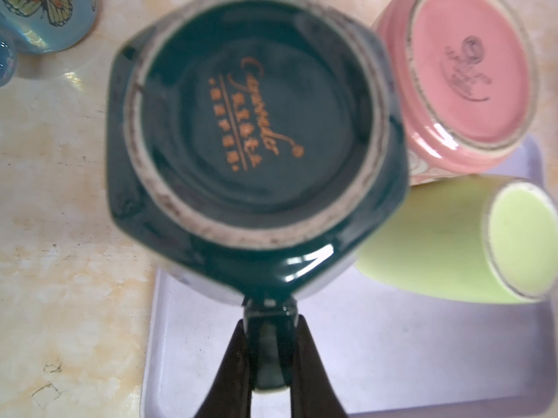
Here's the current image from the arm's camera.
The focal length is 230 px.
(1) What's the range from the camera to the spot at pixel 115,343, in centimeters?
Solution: 15.6 cm or so.
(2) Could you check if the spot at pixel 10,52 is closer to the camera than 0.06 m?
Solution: no
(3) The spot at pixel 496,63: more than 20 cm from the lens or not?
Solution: no
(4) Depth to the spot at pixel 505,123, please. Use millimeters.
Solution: It's about 103 mm away.
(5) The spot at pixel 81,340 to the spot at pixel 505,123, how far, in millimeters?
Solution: It comes to 259 mm.
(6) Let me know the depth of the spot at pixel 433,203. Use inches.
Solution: 5.4 in from the camera.
